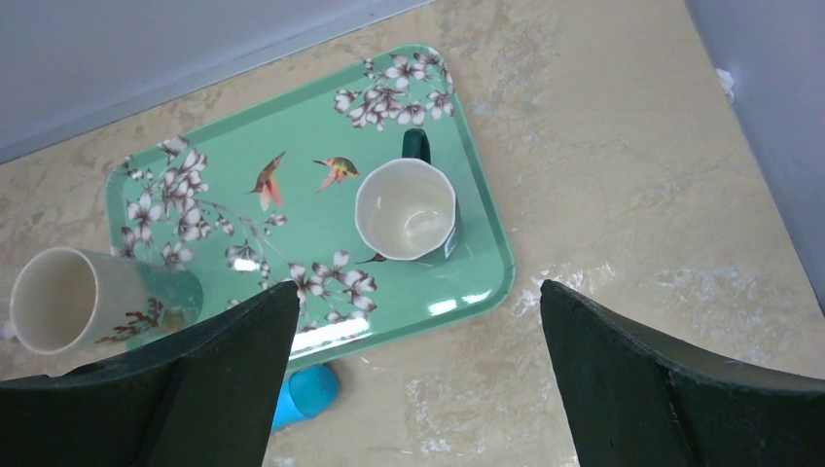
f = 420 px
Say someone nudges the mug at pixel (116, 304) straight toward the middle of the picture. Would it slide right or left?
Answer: right
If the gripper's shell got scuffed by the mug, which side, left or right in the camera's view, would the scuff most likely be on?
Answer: left
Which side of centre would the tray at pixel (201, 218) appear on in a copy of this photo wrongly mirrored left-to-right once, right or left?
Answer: right
